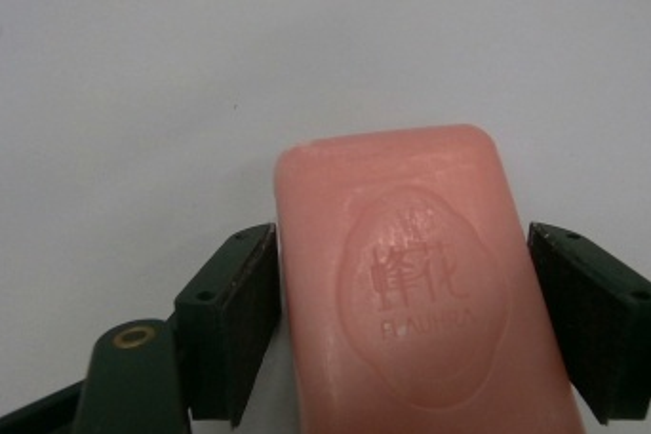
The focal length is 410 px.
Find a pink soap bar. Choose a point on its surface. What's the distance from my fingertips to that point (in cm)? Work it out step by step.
Where the fingertips would meet: pixel (393, 256), depth ≈ 11.4 cm
Pink soap bar: pixel (433, 377), depth ≈ 6.9 cm
Forward = object depth - fingertip depth = 6.9 - 11.4 = -4.5 cm
Right of the fingertips ≈ 0.3 cm
Down from the fingertips ≈ 1.7 cm
Total distance = √(forward² + right² + down²) = √((-4.5)² + 0.3² + 1.7²) = 4.8 cm
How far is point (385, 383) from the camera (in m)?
0.068
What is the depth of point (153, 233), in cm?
11.2
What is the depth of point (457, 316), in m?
0.072
